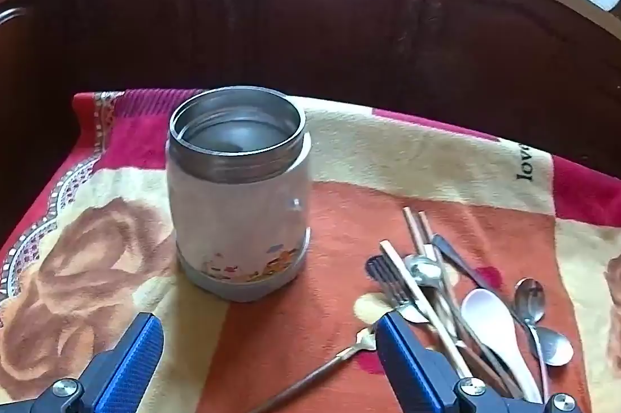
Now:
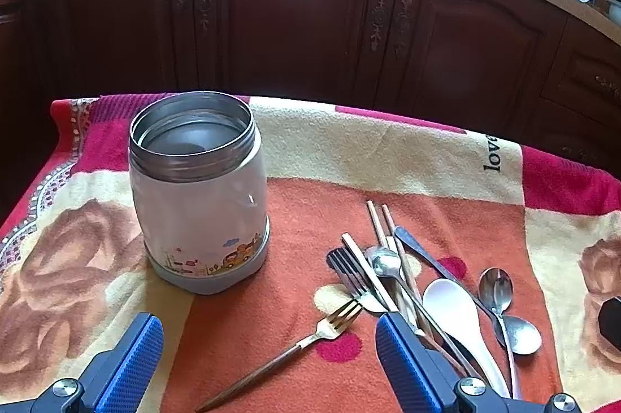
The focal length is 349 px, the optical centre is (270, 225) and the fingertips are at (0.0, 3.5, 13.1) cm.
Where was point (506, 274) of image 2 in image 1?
[539, 285]
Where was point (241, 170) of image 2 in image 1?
[290, 172]
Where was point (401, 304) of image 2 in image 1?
[441, 314]
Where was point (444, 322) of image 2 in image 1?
[482, 333]
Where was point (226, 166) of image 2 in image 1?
[275, 167]
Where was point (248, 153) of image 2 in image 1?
[298, 154]
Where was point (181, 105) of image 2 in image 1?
[225, 101]
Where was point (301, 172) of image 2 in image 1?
[338, 176]
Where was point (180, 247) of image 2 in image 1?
[220, 252]
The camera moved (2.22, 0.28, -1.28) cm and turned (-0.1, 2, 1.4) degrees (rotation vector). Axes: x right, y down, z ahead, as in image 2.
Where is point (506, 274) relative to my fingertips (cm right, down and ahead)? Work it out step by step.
In image 1: (539, 285)
Lens distortion: too large to triangulate
Estimated depth ≈ 27.5 cm
Right of the camera ≈ 22.5 cm
Down from the camera ≈ 4.6 cm
Offset = (right, down, depth) - fingertips = (22.5, 4.6, 27.5) - (0.0, 3.5, 13.1) = (22.5, 1.1, 14.4) cm
Would the fingertips close on that exact spot? no
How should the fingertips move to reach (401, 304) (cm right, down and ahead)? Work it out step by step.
In image 1: (441, 314)
Lens distortion: too large to triangulate
Estimated depth ≈ 26.6 cm
Right of the camera ≈ 10.7 cm
Down from the camera ≈ 6.4 cm
Offset = (right, down, depth) - fingertips = (10.7, 6.4, 26.6) - (0.0, 3.5, 13.1) = (10.7, 2.9, 13.5) cm
Would the fingertips close on that exact spot? no
